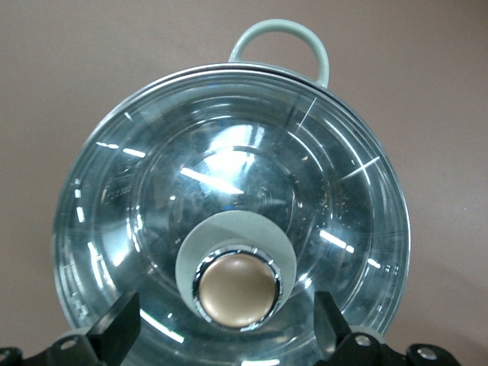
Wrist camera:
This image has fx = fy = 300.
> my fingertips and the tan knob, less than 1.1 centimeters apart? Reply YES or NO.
NO
